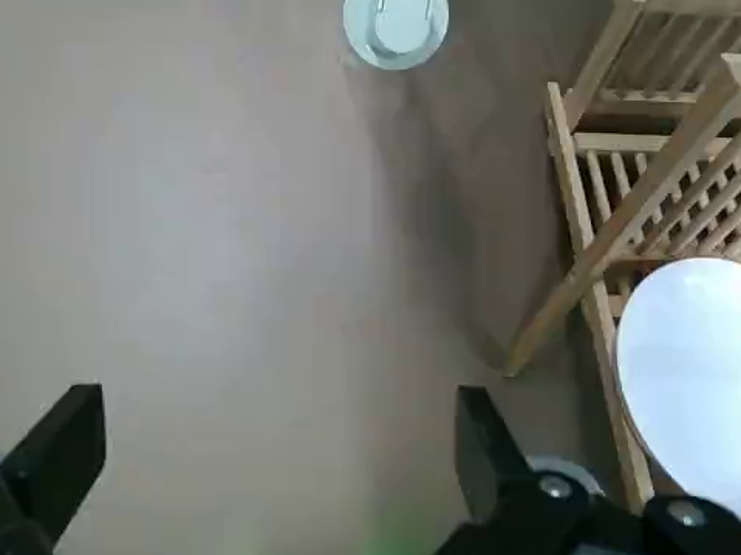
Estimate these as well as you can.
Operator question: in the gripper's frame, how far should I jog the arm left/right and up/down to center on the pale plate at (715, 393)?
Right 0.29 m and down 0.12 m.

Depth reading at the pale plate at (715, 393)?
0.43 m.

